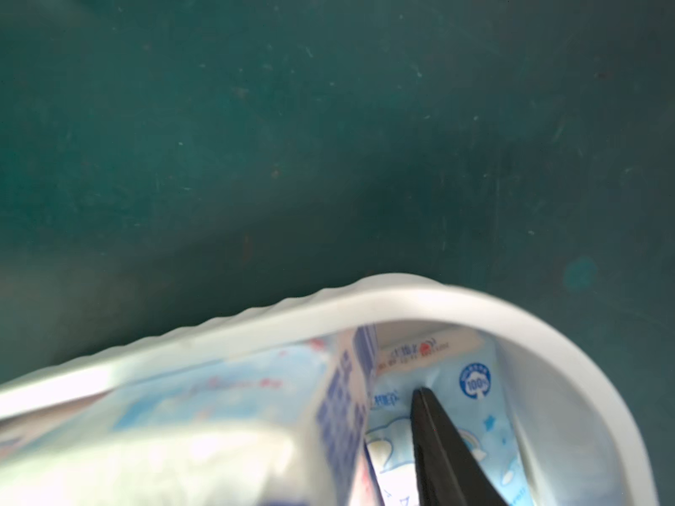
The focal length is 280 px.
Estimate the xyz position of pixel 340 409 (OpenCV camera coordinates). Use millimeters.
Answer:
(1, 33, 65)

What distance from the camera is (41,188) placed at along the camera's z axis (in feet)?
0.44

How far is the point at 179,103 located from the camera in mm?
125

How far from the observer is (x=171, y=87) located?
12.4 centimetres

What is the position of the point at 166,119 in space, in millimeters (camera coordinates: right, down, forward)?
(-73, -54, 126)

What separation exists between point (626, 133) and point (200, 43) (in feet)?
0.59

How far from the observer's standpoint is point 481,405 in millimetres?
91

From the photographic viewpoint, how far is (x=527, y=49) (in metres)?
0.11

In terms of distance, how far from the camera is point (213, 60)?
0.12 m

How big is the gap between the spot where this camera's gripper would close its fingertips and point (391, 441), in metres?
0.01

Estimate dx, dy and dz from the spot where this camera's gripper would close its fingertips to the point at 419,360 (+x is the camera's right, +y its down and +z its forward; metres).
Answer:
(0.018, -0.015, 0.003)

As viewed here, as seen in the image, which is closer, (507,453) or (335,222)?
(507,453)

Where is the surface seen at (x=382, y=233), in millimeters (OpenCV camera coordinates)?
(20, -8, 123)

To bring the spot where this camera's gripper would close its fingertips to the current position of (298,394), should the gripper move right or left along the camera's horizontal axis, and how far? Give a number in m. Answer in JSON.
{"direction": "left", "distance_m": 0.018}

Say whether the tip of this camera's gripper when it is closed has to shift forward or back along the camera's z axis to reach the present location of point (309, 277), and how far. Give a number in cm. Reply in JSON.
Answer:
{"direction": "forward", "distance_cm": 3.4}

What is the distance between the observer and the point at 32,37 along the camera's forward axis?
5.01 inches

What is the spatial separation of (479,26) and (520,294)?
0.346 ft

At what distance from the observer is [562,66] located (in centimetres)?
10.9

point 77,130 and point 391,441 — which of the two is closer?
point 391,441

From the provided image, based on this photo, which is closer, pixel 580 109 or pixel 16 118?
pixel 580 109

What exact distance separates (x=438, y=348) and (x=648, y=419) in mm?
116

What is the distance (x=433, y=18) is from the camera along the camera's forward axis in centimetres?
11.1

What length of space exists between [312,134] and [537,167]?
0.10 m

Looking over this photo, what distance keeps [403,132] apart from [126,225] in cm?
12.8
